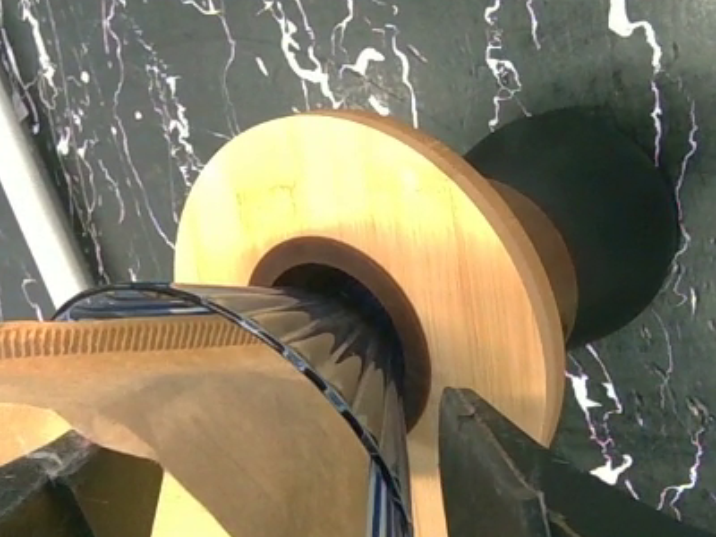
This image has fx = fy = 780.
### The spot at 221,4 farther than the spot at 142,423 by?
270 mm more distance.

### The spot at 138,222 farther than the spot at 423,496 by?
273 mm more distance.

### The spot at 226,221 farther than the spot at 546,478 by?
122 mm more distance.

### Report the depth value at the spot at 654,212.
282 mm.

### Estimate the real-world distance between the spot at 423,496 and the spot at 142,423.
That's roughly 108 mm.

